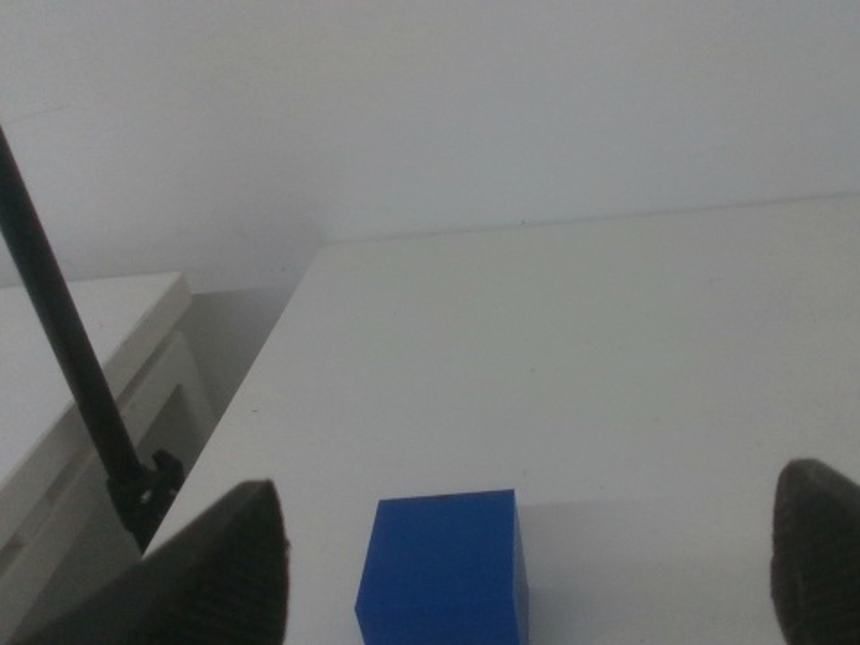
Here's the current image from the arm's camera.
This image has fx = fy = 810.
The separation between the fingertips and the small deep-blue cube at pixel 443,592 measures 15.4cm.
